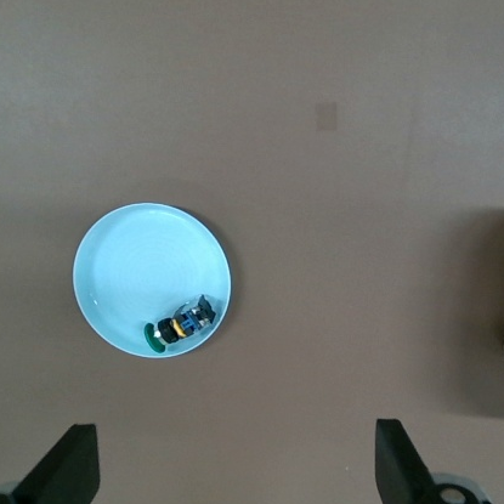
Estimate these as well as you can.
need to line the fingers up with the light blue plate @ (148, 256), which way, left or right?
left

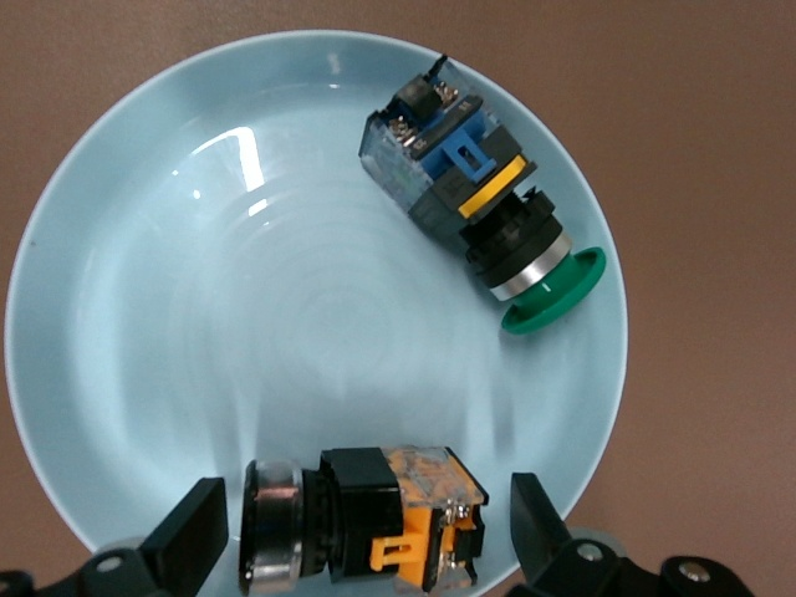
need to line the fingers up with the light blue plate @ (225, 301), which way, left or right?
left

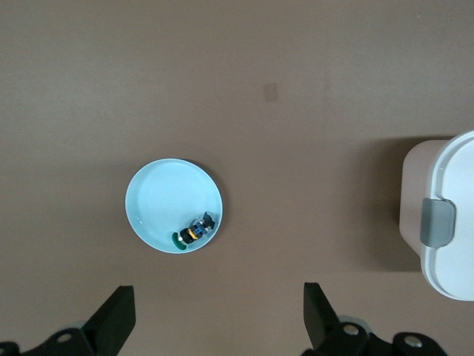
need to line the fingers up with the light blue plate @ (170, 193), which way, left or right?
left

